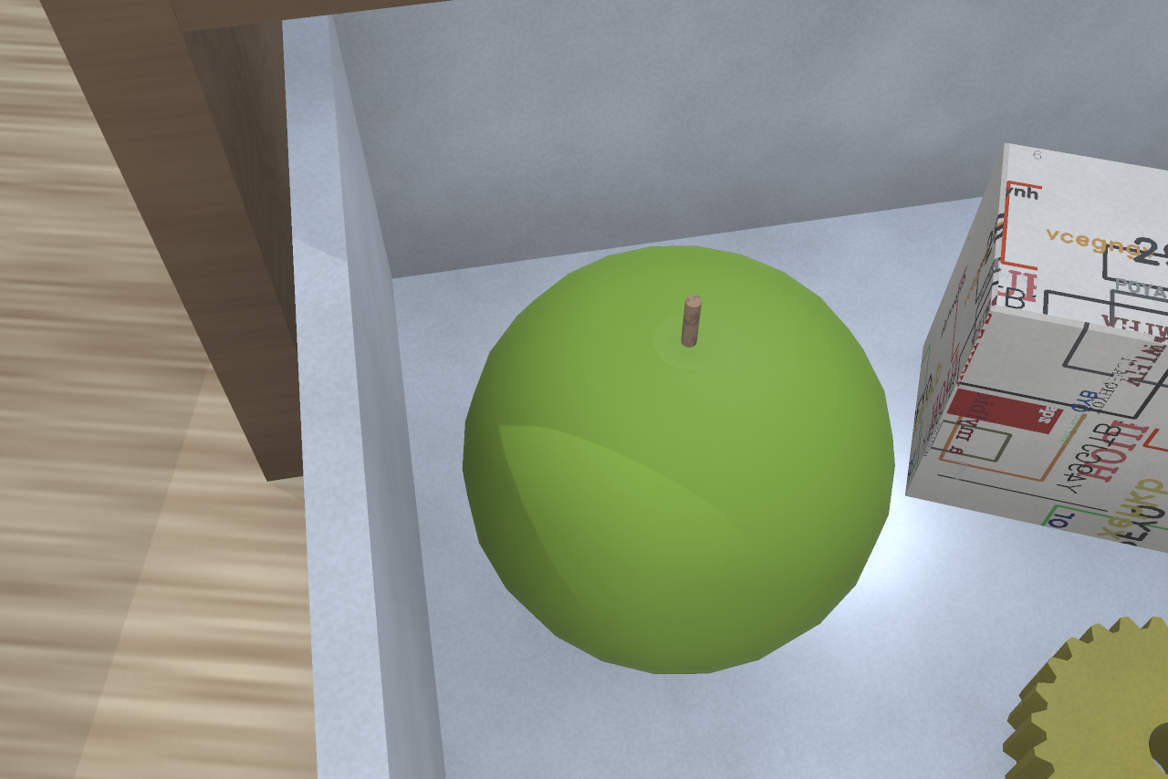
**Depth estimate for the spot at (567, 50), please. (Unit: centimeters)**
about 23.4 centimetres

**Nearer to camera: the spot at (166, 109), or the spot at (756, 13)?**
the spot at (166, 109)

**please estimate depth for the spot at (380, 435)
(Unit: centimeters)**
about 18.6 centimetres

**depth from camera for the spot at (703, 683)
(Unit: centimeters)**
about 22.5 centimetres

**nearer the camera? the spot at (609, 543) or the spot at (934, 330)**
the spot at (609, 543)

